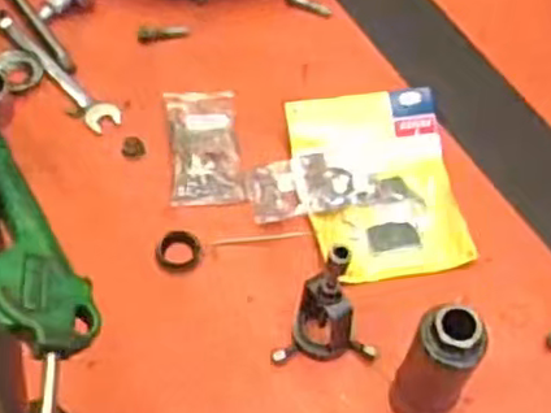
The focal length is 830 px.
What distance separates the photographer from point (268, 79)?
0.919 metres

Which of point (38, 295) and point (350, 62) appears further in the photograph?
point (350, 62)

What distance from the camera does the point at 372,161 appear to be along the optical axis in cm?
82.3

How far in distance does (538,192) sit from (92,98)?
0.494 meters

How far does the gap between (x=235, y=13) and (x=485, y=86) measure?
298mm

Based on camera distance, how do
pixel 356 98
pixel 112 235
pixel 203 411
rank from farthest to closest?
pixel 356 98 → pixel 112 235 → pixel 203 411

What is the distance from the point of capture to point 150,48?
3.073ft

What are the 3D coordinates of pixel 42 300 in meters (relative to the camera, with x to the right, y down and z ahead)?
(-0.114, 0.046, 0.404)

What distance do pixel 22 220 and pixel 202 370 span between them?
333 millimetres

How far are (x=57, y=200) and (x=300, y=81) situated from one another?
0.295 m

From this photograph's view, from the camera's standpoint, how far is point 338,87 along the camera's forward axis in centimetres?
90.5

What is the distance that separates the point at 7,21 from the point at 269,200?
14.64 inches

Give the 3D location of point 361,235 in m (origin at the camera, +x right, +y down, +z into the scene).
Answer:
(0.083, 0.028, 0.792)

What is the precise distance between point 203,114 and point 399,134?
204 mm

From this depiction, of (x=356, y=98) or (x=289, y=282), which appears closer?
(x=289, y=282)

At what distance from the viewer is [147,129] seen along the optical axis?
85.5 centimetres

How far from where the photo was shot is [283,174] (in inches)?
32.55

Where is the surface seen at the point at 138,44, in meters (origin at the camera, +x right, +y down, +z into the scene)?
(-0.153, -0.180, 0.938)

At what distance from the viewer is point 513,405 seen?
2.484ft

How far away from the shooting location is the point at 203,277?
0.767 meters

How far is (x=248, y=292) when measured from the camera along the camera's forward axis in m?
0.755

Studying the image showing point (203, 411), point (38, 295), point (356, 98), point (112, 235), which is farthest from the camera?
point (356, 98)

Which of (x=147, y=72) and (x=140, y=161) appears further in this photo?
(x=147, y=72)
